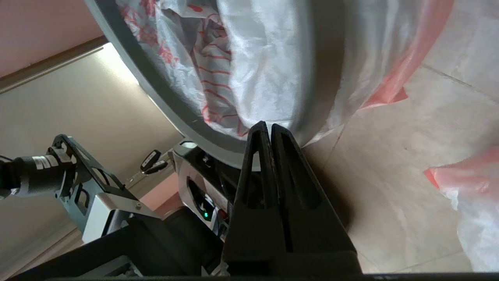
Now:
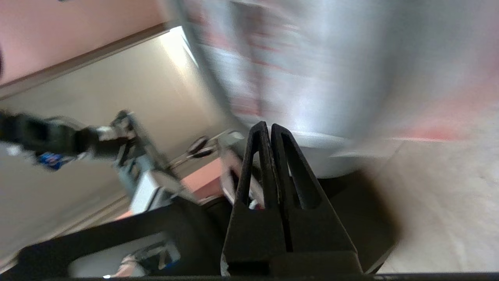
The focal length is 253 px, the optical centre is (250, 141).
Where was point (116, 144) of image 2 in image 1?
[57, 171]
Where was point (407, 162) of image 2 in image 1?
[348, 146]
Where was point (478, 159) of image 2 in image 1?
[401, 134]
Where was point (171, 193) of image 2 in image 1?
[129, 213]
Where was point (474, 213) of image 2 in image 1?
[405, 181]
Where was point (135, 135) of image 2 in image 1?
[78, 159]
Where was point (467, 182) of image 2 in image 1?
[396, 155]
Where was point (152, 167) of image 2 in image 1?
[102, 190]
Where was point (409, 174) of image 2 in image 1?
[352, 157]
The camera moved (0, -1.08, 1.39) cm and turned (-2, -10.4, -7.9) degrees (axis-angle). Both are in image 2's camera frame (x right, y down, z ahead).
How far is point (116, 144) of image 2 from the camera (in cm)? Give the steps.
Match in image 1: (57, 171)
Lens distortion: small
With the camera's turn undone = (57, 171) rotated by (2, 10.4, 7.9) degrees = (120, 138)
Shift in y = 138 - 144 = -6 px, too small to triangulate
Depth by eye: about 60.4 cm
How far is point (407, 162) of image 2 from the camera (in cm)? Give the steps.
Match in image 1: (348, 146)
Lens distortion: small
With the camera's turn undone = (348, 146) rotated by (2, 10.4, 7.9) degrees = (404, 155)
Shift in y = 155 - 162 = -7 px, too small to triangulate
Depth by eye: about 45.6 cm
